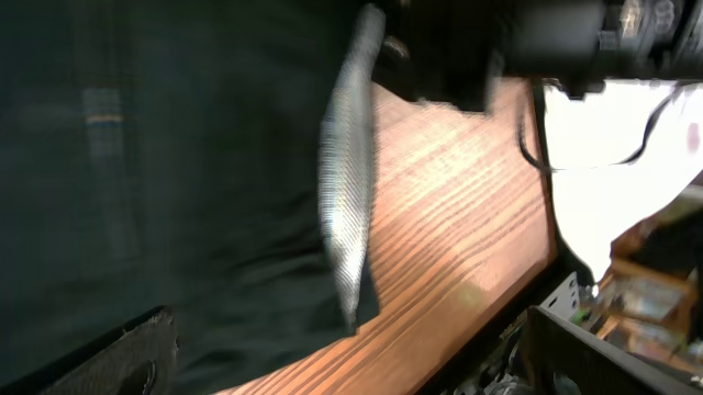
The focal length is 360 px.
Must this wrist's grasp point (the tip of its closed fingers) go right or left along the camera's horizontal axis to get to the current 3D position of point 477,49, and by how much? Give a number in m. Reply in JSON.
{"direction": "right", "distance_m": 0.047}

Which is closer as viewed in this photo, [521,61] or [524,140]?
[521,61]

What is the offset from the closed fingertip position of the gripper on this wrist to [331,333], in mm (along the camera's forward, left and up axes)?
(186, 16, -73)

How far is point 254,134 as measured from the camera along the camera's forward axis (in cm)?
20.7

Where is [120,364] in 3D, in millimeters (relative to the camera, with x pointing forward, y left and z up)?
(73, 48, -34)

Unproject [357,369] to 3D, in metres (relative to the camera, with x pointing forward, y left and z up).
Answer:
(0.308, -0.004, -0.148)

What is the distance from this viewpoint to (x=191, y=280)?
0.214 meters

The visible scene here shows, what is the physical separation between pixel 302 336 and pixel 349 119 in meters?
0.163

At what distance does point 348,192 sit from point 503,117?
159 millimetres

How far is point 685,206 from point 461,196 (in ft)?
5.055

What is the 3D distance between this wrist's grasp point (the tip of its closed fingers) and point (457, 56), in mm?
105

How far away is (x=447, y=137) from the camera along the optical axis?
281 mm

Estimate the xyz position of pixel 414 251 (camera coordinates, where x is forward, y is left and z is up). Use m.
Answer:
(0.300, -0.052, -0.045)

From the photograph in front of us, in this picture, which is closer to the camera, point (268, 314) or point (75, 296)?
point (75, 296)

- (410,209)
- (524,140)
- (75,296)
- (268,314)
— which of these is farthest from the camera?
(524,140)

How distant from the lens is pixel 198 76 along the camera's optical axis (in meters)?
0.184

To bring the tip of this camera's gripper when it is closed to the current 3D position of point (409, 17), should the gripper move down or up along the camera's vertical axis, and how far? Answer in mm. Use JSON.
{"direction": "up", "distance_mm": 110}

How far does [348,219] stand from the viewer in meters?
0.253

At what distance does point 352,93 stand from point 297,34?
49 millimetres

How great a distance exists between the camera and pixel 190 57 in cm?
17.9

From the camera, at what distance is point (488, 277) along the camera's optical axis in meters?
0.365

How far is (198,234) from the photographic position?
208 mm

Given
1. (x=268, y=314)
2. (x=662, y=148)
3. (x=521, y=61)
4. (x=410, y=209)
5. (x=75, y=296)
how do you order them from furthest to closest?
1. (x=662, y=148)
2. (x=410, y=209)
3. (x=268, y=314)
4. (x=75, y=296)
5. (x=521, y=61)

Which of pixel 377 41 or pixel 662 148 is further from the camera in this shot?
pixel 662 148

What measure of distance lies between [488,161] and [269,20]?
0.699 feet

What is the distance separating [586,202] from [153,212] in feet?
1.405

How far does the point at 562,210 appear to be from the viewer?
38.6cm
